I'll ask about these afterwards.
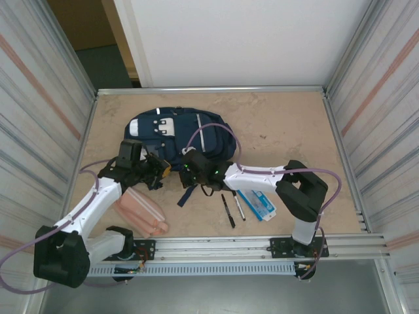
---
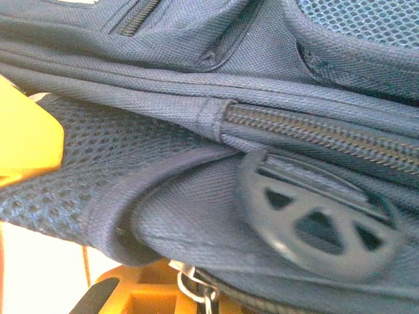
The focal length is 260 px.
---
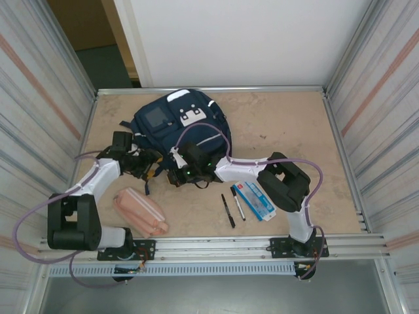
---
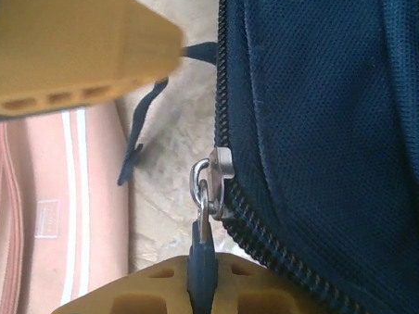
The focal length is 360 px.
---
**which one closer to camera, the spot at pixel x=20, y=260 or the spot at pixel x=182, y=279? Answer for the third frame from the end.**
spot at pixel x=182, y=279

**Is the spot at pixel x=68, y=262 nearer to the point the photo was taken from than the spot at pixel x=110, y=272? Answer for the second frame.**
no

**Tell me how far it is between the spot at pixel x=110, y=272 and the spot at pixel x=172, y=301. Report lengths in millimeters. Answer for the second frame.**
19

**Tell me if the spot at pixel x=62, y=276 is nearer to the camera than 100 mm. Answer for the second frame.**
no

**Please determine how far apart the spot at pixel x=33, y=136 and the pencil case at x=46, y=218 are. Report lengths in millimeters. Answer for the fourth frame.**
59

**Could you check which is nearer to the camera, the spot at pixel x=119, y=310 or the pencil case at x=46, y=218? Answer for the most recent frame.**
spot at pixel x=119, y=310

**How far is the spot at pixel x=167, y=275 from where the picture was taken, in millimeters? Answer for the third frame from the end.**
74

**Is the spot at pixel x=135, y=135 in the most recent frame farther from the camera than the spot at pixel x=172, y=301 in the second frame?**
yes

